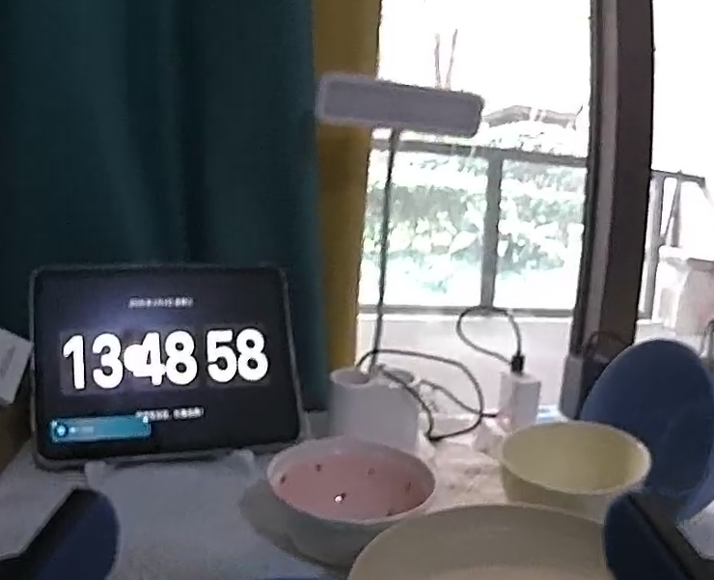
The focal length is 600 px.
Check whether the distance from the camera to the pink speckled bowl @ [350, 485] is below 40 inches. yes
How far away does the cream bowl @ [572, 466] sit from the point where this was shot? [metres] approximately 0.46 metres
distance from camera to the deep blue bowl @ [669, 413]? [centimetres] approximately 46 centimetres
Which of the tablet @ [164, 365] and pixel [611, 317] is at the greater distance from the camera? pixel [611, 317]
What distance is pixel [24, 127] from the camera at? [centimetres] approximately 50 centimetres
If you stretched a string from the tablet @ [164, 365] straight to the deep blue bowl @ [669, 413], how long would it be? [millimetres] approximately 453 millimetres
